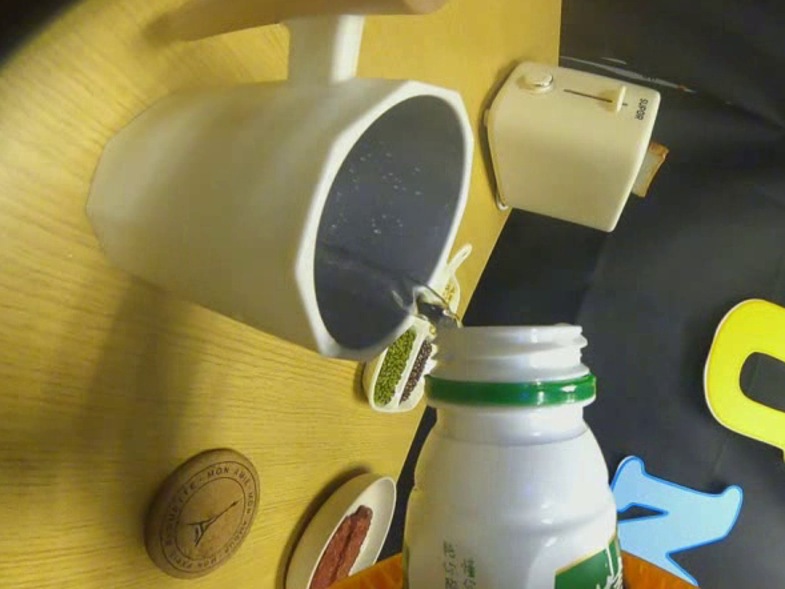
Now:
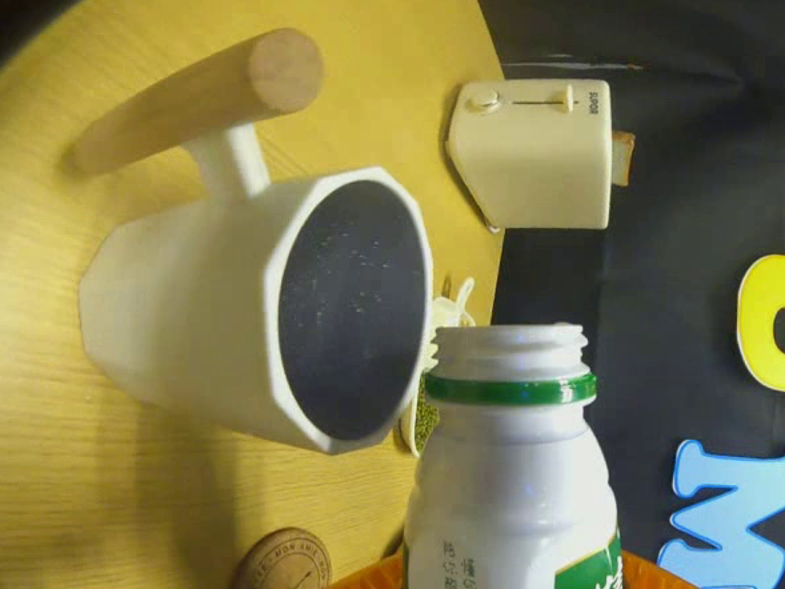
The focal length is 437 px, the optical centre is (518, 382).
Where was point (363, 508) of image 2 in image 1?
[307, 446]
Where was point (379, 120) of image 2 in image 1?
[439, 70]
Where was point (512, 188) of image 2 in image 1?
[534, 171]
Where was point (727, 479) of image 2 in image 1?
[660, 502]
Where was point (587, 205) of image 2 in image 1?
[600, 206]
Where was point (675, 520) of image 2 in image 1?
hidden
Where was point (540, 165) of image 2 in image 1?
[571, 156]
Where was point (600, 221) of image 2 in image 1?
[607, 224]
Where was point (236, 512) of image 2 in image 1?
[180, 419]
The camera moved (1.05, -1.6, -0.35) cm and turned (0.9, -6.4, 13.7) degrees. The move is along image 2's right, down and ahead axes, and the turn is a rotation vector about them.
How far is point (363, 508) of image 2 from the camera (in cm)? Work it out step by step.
In image 1: (307, 446)
Lens distortion: too large to triangulate
Estimated depth ≈ 27.4 cm
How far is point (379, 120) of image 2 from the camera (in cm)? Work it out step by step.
In image 1: (439, 70)
Lens distortion: too large to triangulate
Estimated depth ≈ 23.6 cm
